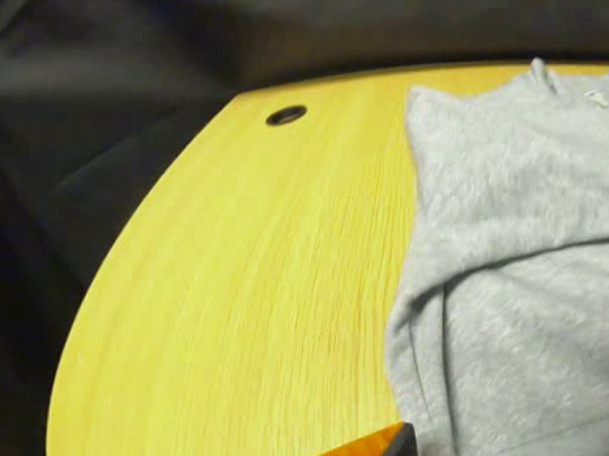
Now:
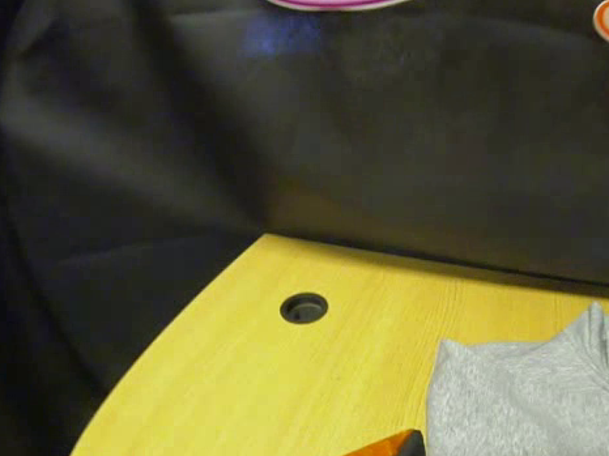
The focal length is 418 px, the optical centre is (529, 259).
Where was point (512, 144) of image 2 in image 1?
out of view
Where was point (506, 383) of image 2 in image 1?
[474, 113]
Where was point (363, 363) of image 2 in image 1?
[352, 127]
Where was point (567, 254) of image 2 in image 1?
[504, 37]
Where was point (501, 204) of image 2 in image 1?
[440, 6]
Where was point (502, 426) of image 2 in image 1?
[478, 135]
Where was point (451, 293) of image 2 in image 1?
[413, 82]
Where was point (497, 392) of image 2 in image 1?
[468, 118]
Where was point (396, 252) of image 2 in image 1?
[359, 71]
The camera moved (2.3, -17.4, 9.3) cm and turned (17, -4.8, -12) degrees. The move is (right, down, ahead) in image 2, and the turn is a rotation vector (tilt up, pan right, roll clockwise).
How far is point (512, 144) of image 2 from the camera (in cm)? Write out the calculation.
Match in image 1: out of view, so can't triangulate
Depth ≈ 40.9 cm
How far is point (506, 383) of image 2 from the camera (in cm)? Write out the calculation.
Match in image 1: (474, 113)
Lens distortion: too large to triangulate
Depth ≈ 35.2 cm
